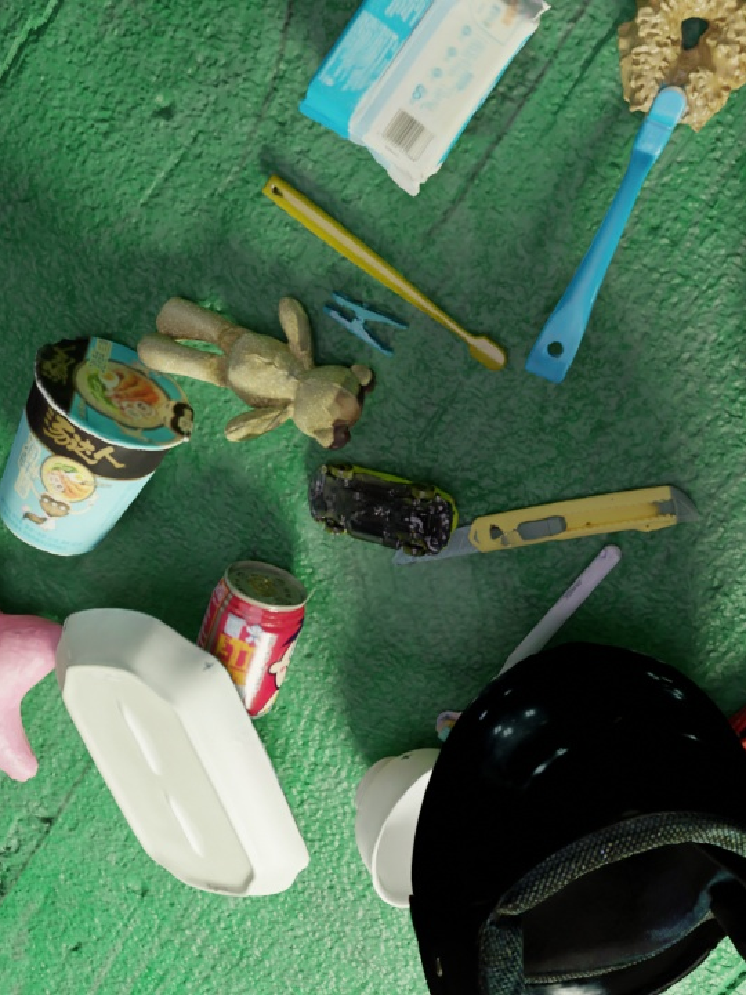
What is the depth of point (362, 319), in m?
0.81
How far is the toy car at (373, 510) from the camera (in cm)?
85.2
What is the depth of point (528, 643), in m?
0.86
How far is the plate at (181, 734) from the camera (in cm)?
90.2
